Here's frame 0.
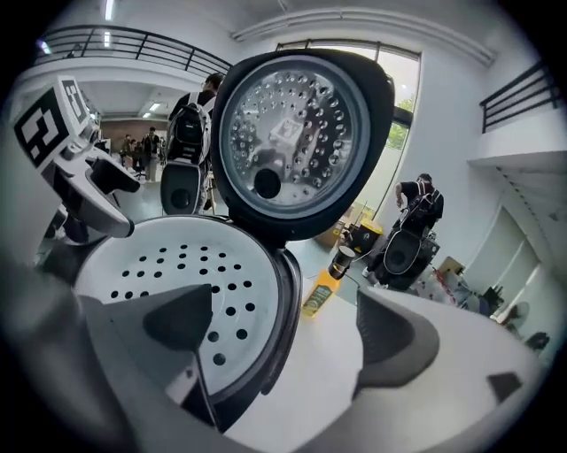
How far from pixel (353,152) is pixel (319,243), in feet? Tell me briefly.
I'd say 6.9 feet.

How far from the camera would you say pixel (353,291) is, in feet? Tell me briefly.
About 4.6 feet.

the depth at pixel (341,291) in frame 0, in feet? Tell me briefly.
Pixel (341,291) in frame 0 sits about 4.4 feet away.

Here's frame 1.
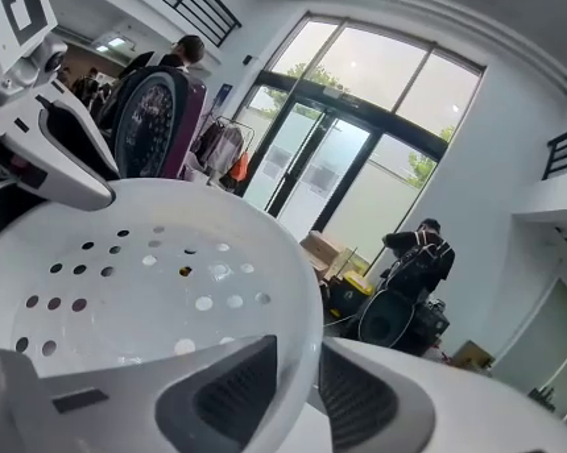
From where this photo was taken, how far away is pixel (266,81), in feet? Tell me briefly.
Close to 11.1 feet.

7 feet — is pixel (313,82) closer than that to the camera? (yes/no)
no

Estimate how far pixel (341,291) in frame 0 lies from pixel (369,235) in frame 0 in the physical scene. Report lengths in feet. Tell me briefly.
approx 3.7 feet

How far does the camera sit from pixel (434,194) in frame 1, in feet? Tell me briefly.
Looks like 6.8 feet.

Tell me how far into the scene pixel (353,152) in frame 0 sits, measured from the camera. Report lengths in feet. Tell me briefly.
Pixel (353,152) in frame 0 sits about 0.4 feet away.

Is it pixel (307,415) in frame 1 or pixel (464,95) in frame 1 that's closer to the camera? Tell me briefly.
That would be pixel (307,415) in frame 1.

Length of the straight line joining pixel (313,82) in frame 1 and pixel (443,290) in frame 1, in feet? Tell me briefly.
Straight line: 12.3 feet.

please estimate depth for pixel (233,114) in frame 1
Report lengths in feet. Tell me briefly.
Pixel (233,114) in frame 1 sits about 12.0 feet away.

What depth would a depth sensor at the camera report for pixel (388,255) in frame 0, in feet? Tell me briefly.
I'd estimate 4.5 feet.

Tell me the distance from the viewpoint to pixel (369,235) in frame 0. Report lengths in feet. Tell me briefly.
About 6.5 feet from the camera.

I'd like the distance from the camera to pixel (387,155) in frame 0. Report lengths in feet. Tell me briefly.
Roughly 6.5 feet.

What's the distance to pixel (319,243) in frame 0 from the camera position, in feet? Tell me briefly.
I'd estimate 7.0 feet.

